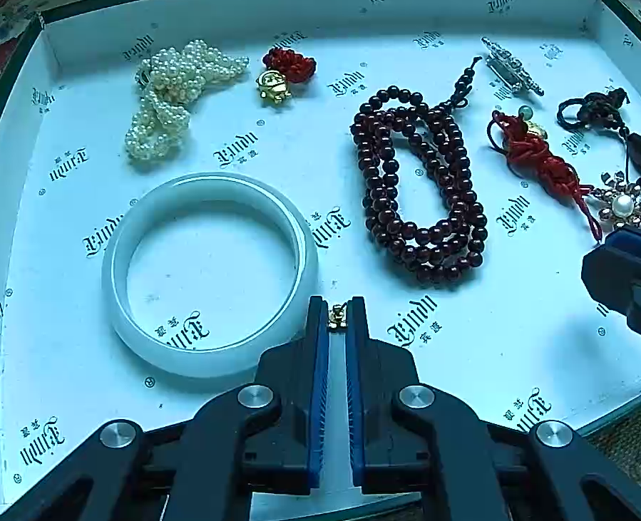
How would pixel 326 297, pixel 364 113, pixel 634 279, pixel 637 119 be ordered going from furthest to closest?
1. pixel 637 119
2. pixel 364 113
3. pixel 326 297
4. pixel 634 279

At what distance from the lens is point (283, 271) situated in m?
0.140

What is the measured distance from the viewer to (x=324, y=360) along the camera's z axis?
10.0 centimetres

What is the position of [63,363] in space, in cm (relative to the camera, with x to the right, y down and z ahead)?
(-8.2, 3.5, 12.2)

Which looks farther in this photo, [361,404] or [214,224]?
[214,224]

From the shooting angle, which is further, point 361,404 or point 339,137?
point 339,137

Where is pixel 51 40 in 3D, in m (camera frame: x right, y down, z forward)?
(-0.136, -0.104, 0.168)

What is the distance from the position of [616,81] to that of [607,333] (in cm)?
16.2

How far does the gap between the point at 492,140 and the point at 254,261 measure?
0.352ft

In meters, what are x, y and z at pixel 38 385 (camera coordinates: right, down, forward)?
(-0.091, 0.044, 0.118)

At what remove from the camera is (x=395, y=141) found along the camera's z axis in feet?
0.551

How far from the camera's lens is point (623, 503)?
50 millimetres

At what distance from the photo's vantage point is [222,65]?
0.181 m

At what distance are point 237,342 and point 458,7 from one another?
203 millimetres

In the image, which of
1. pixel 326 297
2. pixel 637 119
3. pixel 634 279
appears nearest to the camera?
pixel 634 279

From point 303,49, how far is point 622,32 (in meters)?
0.195

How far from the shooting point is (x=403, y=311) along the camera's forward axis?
0.446 feet

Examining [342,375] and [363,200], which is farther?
[363,200]

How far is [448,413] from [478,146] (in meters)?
0.126

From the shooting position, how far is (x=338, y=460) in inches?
4.54

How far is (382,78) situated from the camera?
185 mm

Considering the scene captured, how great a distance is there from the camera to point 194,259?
0.141 metres

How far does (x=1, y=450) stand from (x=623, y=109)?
1.036 ft
